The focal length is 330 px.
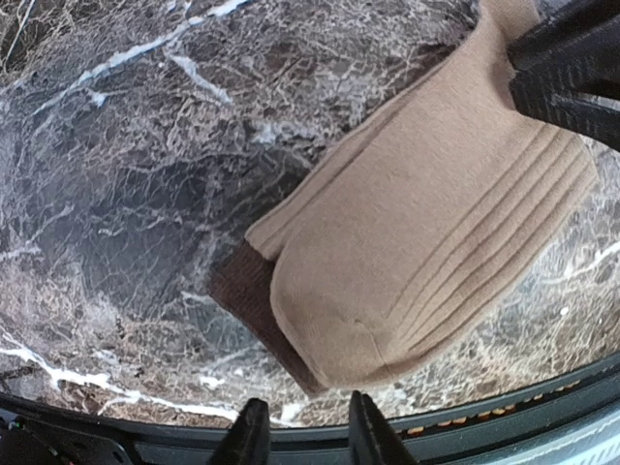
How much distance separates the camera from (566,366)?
13.3cm

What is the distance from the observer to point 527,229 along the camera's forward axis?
112mm

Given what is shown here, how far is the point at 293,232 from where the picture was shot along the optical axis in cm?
12.1

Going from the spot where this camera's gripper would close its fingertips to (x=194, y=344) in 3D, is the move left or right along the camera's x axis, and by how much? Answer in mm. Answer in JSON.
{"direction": "left", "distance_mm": 52}

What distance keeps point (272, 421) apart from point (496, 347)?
115mm

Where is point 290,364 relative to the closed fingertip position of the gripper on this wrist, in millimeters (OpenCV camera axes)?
(-7, 1, 38)

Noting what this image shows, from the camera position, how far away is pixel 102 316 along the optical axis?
0.473ft

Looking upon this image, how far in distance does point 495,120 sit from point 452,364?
0.107 m

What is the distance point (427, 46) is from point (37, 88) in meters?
0.186

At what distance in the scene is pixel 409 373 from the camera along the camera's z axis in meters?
0.126

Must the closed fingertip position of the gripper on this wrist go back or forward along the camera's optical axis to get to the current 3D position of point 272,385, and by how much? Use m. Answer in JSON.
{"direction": "forward", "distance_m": 0.053}

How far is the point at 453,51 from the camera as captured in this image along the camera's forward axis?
10.7cm

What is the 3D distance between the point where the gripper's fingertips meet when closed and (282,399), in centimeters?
6.2

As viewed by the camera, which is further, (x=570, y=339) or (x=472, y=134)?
(x=570, y=339)

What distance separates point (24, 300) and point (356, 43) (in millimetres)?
222

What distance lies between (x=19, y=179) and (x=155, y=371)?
5.00 inches

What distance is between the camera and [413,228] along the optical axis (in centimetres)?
11.6

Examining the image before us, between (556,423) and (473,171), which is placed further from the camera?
(556,423)

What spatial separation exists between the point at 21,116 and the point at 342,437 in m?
0.239

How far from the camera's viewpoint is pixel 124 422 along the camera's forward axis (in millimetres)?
160

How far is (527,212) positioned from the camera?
0.111 meters

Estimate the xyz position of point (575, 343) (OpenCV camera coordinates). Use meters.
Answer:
(0.147, 0.059, 0.129)

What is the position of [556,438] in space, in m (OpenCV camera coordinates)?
(0.164, 0.132, 0.142)

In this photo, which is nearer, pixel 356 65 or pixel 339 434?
pixel 356 65

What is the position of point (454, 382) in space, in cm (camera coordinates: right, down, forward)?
(7.3, 7.1, 13.7)
